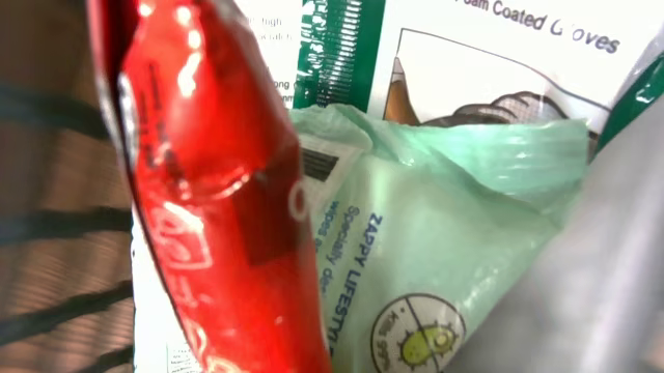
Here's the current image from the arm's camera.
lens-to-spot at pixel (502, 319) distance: 17.6cm
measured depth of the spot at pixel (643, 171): 16.0cm
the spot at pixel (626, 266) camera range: 16.5cm
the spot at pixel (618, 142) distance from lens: 16.2cm
